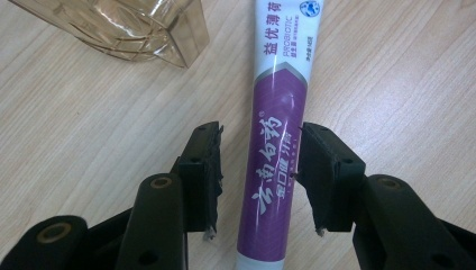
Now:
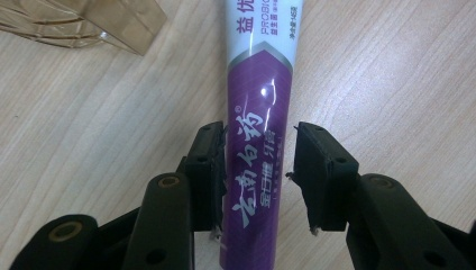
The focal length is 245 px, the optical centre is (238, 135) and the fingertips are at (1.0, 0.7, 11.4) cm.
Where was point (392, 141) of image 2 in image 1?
[393, 153]
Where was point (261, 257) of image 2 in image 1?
[275, 241]
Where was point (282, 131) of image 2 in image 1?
[297, 134]
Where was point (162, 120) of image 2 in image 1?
[195, 123]
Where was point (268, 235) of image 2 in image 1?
[282, 223]
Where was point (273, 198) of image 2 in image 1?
[287, 191]
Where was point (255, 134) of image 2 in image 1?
[275, 134]
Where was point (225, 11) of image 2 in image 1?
[254, 38]
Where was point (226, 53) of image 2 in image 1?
[253, 70]
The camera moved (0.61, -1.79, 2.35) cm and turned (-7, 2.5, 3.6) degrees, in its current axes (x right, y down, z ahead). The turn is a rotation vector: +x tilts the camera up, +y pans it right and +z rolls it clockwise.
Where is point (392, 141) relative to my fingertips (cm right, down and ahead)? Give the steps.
Same point in image 1: (393, 153)
Lens distortion: small
Corrected for the turn = (393, 153) rotated by (7, -2.5, -3.6) degrees = (378, 114)
Shift in y = 114 - 141 = -27 px
Pixels from centre = 114 - 135 = -21 px
Depth = (focal length × move down - pixels from centre × move ahead) / shift = (245 × (-1.79) - (-21) × 2.35) / (-27) = (-438.55 - (-49.35)) / (-27) = -389.2 / (-27) = 14.4 cm
Right of the camera ≈ 9.2 cm
Down from the camera ≈ 0.3 cm
Offset = (right, down, depth) - fingertips = (9.2, 0.3, 14.4) - (1.0, 0.7, 11.4) = (8.2, -0.4, 3.0) cm
Would the fingertips close on that exact spot? no
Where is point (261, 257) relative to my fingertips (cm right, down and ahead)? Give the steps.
Same point in image 1: (275, 241)
Lens distortion: small
Corrected for the turn = (275, 241) rotated by (7, -2.5, -3.6) degrees = (268, 205)
Shift in y = 205 - 257 = -52 px
Pixels from centre = 205 - 135 = 70 px
Depth = (focal length × move down - pixels from centre × move ahead) / shift = (245 × (-1.79) - 70 × 2.35) / (-52) = (-438.55 - 164.5) / (-52) = -603.05 / (-52) = 11.6 cm
Right of the camera = (x - centre x) × depth / focal length = (261 - 238) × 11.6 / 245 = 1.1 cm
Down from the camera = (y - centre y) × depth / focal length = (257 - 135) × 11.6 / 245 = 5.8 cm
Offset = (right, down, depth) - fingertips = (1.1, 5.8, 11.6) - (1.0, 0.7, 11.4) = (0.1, 5.1, 0.2) cm
Would the fingertips close on that exact spot? no
